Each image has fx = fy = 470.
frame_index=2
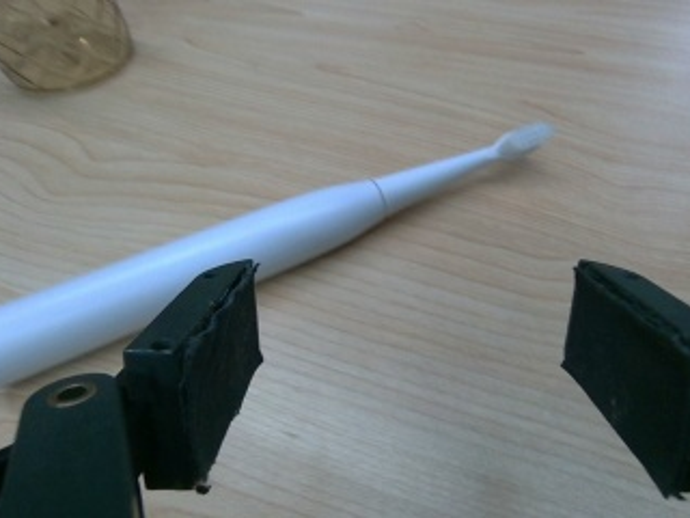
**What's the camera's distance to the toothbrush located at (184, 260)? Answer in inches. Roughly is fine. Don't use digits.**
seven inches

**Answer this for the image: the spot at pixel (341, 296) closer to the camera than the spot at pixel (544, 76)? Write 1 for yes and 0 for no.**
1

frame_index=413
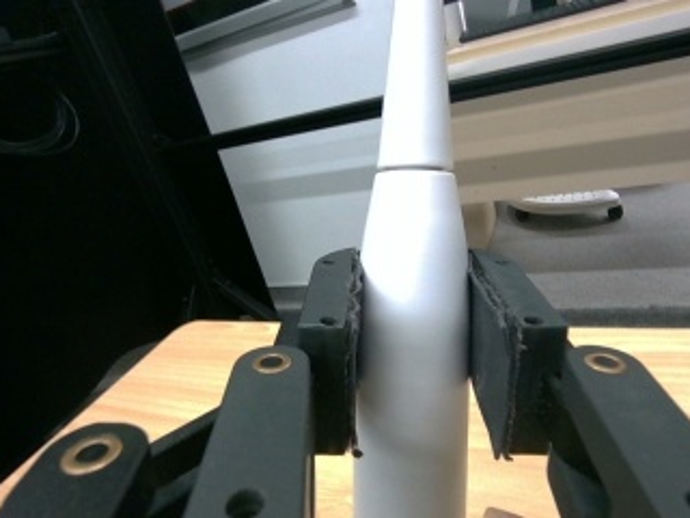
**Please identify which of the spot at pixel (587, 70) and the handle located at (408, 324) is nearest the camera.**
the handle located at (408, 324)

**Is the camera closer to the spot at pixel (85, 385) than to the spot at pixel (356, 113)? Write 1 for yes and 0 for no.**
0

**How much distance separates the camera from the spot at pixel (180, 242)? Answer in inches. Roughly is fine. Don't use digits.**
fifty-five inches

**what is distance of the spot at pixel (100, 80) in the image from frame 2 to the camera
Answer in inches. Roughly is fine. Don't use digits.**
eleven inches

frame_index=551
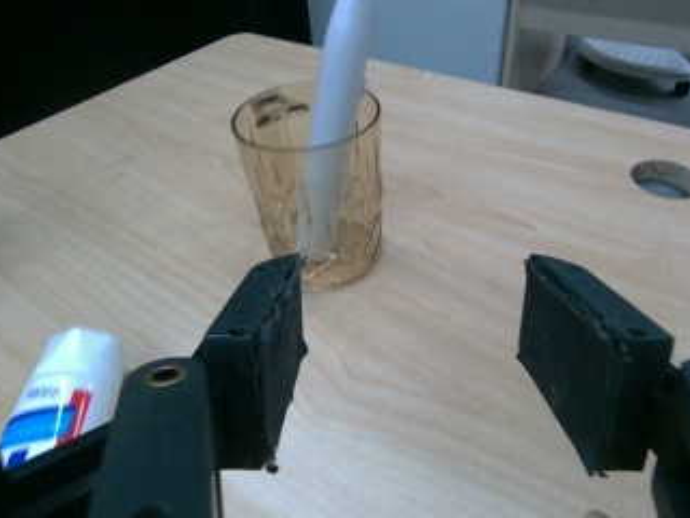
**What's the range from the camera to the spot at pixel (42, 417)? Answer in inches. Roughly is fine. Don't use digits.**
eight inches

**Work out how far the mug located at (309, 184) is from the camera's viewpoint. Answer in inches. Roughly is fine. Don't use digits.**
nine inches

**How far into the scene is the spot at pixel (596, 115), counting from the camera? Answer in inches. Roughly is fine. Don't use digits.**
sixteen inches

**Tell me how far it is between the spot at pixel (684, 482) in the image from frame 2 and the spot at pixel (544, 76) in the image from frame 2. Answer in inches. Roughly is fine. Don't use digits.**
nine inches

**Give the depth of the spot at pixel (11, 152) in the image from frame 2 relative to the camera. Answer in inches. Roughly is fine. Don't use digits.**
ten inches

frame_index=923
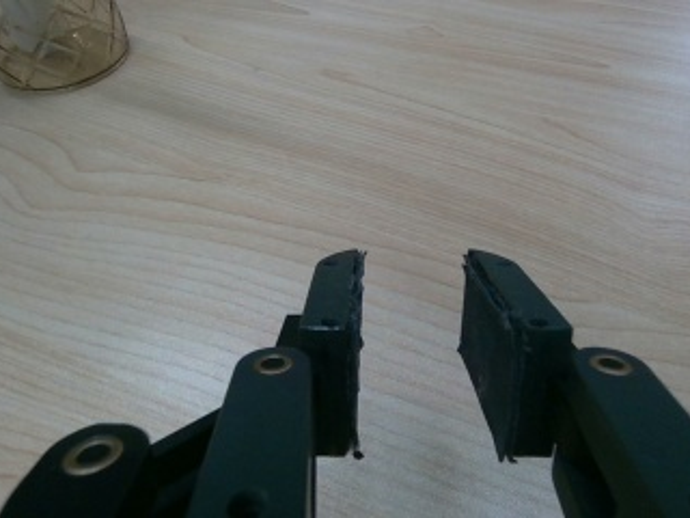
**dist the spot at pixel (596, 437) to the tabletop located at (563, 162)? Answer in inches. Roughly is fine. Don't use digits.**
seven inches

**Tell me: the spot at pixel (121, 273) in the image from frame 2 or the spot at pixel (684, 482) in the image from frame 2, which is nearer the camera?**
the spot at pixel (684, 482) in the image from frame 2

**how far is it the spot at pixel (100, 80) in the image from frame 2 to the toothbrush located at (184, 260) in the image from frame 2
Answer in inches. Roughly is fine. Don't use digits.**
seven inches

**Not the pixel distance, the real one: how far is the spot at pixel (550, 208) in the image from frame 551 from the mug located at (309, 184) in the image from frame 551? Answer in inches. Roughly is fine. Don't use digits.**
seven inches

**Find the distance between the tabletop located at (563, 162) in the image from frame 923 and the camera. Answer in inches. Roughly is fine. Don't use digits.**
eight inches

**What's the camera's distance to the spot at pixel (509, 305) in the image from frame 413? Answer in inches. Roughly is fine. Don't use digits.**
three inches

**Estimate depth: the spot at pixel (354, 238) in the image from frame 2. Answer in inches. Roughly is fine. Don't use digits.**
eight inches

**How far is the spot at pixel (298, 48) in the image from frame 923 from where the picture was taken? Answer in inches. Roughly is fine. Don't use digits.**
ten inches

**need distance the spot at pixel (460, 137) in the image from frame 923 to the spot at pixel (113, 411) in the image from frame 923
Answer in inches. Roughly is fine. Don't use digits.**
seven inches

